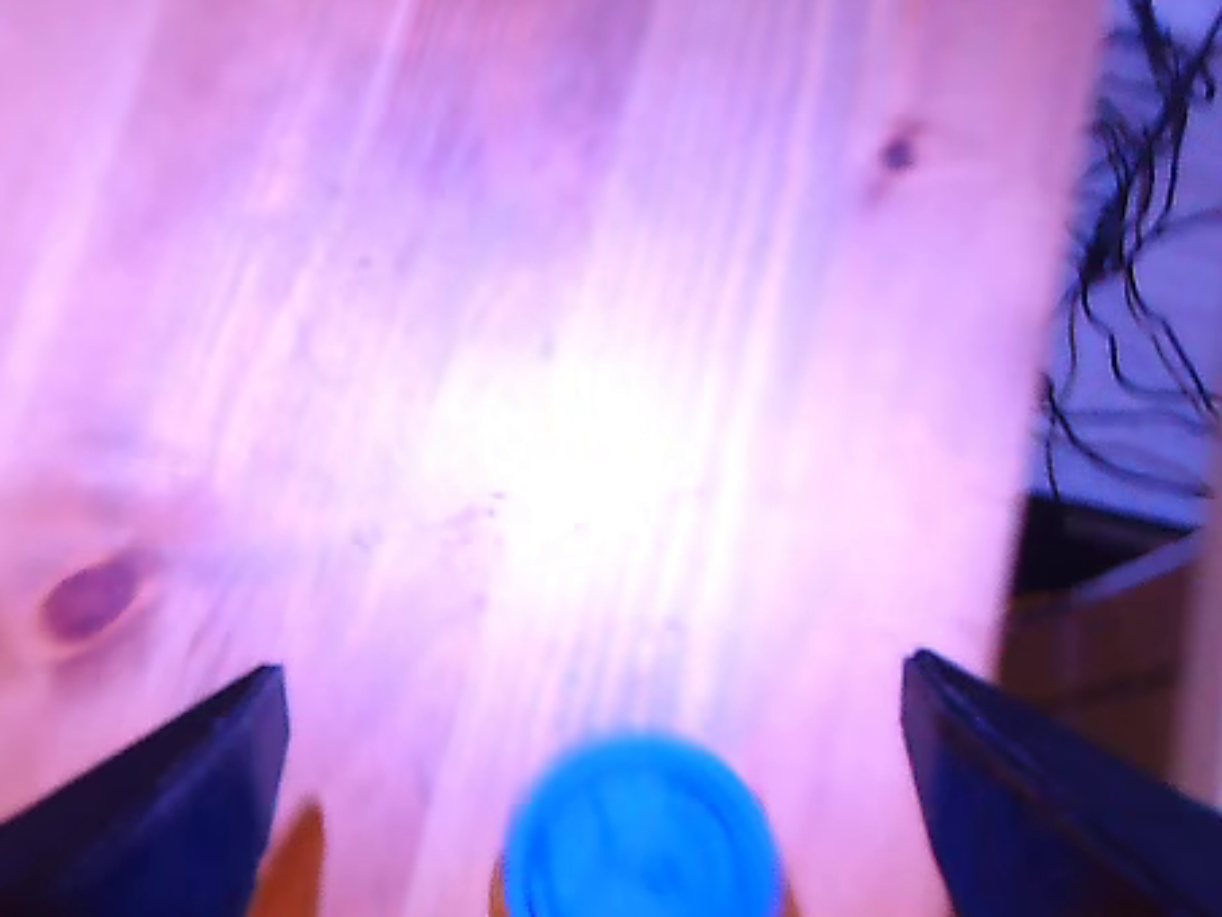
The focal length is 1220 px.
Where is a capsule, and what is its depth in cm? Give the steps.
Location: (640, 875)
Opposite edges: (509, 914), (773, 835)
Apparent size = √((773 − 509)² + (914 − 835)²) = 276 px
Physical size ≈ 3.6 cm
Depth = focal length × physical size ÷ apparent size = 1220 × 3.6 ÷ 276 = 15.9 cm
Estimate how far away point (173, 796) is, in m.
0.104
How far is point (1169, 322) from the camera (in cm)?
104.3
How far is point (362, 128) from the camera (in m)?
0.226
